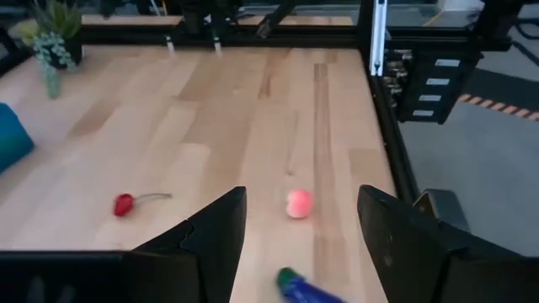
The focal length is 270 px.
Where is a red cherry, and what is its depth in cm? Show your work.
Position in the image: (124, 201)
Edge pixels: (123, 216), (125, 193)
Span in the image = √((125 − 123)² + (216 − 193)²) = 23 px
Actual span ≈ 2.5 cm
Distance = focal length × actual span / span in the image = 270 × 2.5 / 23 = 29.3 cm
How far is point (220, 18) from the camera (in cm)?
60.6
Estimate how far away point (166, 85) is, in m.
0.50
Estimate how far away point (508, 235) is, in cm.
115.4
